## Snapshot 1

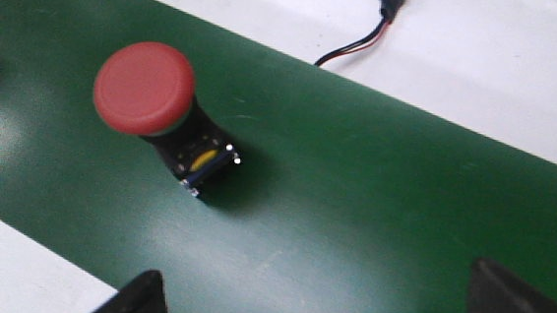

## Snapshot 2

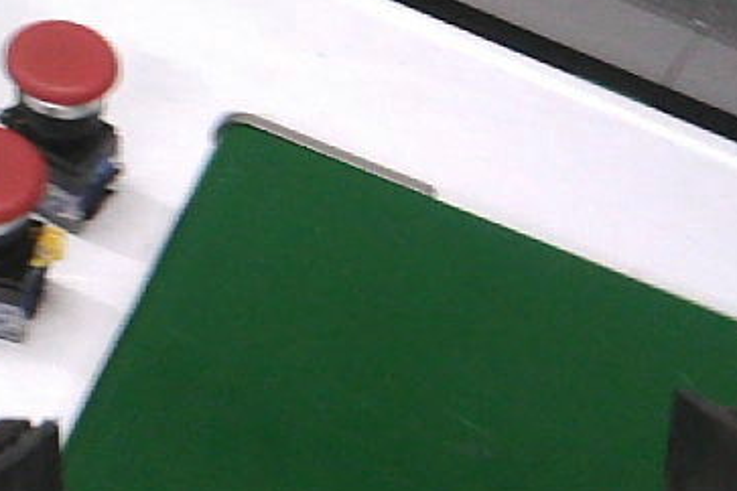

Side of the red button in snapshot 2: left.
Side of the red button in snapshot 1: left.
